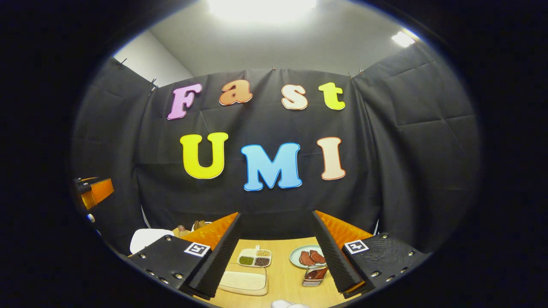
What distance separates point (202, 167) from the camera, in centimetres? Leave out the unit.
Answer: 73.6
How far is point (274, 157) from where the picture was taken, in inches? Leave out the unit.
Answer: 30.9
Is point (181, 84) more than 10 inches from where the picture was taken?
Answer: Yes.
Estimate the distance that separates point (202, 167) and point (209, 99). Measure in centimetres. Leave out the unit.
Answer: 52.2
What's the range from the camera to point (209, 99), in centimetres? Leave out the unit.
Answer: 79.7
